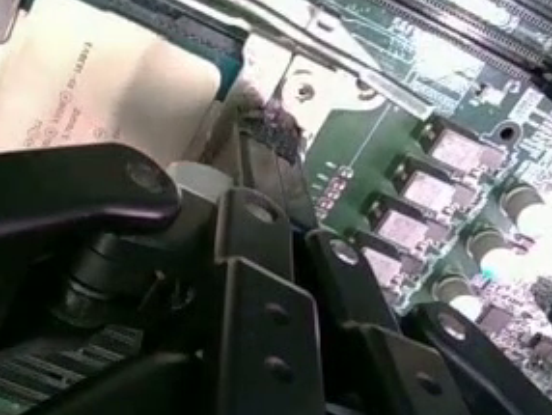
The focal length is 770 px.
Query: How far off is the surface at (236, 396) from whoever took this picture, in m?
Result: 0.078 m
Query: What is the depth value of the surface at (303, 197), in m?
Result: 0.144 m
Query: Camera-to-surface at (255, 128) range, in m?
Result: 0.152 m
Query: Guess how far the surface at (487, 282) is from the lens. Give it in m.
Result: 0.183 m
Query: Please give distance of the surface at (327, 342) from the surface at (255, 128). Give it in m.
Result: 0.055 m
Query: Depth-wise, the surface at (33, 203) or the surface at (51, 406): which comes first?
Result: the surface at (51, 406)
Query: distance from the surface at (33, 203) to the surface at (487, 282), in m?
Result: 0.120 m
